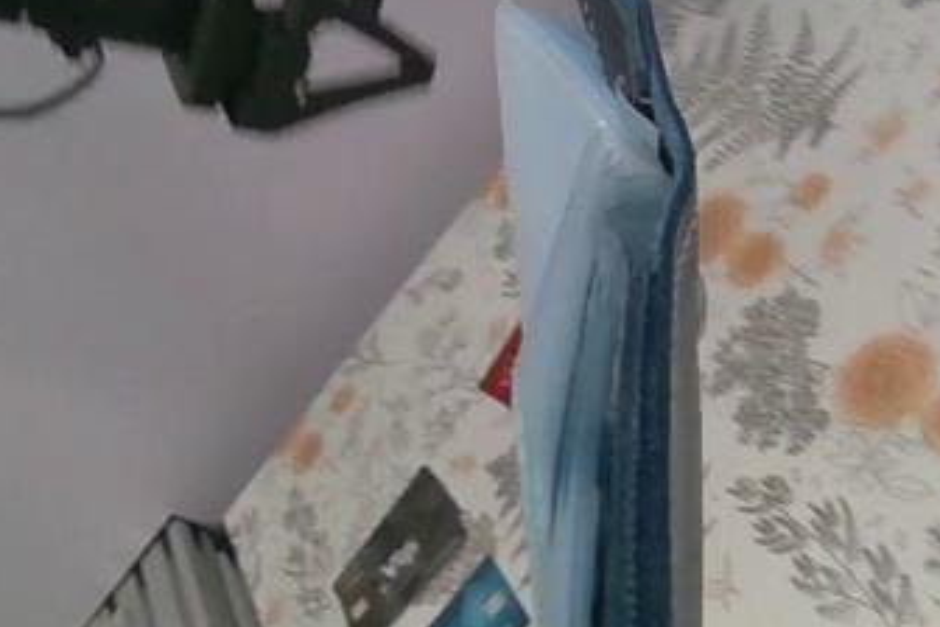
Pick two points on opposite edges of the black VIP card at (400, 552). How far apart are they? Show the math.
True span ≈ 8.4 cm
Endpoints: (346, 614), (450, 497)
Apparent span = √((450 − 346)² + (614 − 497)²) = 157 px
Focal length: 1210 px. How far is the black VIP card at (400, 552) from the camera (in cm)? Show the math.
Distance = focal length × true span / apparent span = 1210 × 8.4 / 157 = 64.7 cm
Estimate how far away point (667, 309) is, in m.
0.105
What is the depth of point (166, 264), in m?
0.727
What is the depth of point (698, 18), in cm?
67.4
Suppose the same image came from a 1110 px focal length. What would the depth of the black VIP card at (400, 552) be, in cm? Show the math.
Distance = focal length × true span / apparent span = 1110 × 8.4 / 157 = 59.4 cm
